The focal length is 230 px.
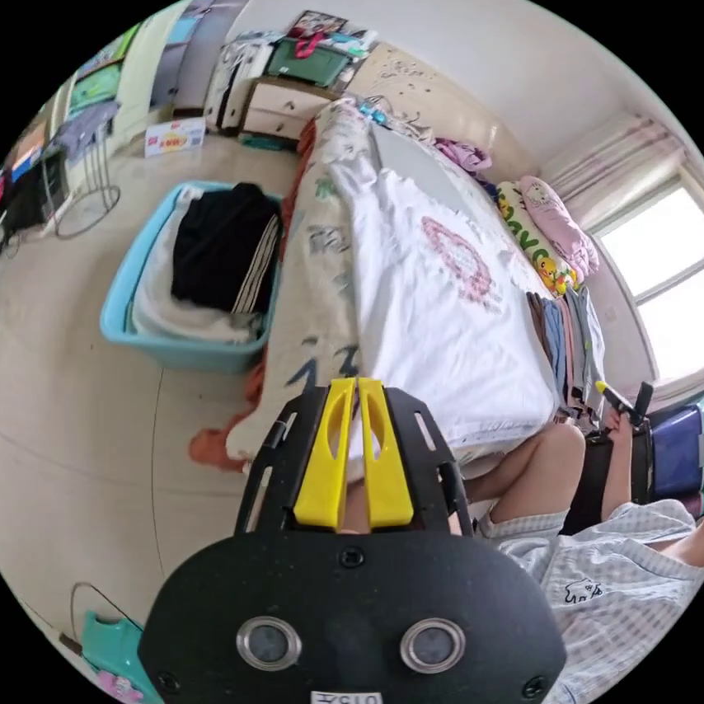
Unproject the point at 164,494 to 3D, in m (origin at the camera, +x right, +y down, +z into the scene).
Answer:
(-0.569, 0.405, 0.468)

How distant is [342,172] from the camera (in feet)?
1.569

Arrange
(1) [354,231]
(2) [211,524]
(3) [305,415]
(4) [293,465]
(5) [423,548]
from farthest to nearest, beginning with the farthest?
(2) [211,524] > (1) [354,231] > (3) [305,415] > (4) [293,465] > (5) [423,548]

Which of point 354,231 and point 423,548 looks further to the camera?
point 354,231

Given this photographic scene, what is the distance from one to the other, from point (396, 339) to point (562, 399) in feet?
2.273

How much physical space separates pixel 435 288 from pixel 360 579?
0.443m

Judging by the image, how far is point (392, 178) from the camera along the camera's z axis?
58.0 cm

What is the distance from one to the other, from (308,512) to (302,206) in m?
0.532

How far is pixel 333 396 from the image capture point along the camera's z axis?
107 millimetres

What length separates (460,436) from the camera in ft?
1.047

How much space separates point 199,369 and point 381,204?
0.671 meters

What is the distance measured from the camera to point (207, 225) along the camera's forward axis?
498 mm

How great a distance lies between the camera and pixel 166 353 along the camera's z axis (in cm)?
43.2

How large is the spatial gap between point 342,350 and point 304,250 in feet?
0.645

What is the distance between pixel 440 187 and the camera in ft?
2.693

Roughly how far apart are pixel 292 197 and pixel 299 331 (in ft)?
2.096

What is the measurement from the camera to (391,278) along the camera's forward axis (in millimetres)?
360

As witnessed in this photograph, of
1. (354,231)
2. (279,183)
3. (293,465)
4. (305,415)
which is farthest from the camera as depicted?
(279,183)

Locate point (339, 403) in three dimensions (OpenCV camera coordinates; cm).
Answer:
(-0.6, 2.4, 10.5)

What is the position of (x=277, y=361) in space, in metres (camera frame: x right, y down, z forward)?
(-0.099, 0.011, 0.298)

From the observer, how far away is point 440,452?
75 millimetres

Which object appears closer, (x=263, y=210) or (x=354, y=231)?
(x=354, y=231)

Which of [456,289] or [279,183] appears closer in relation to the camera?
[456,289]
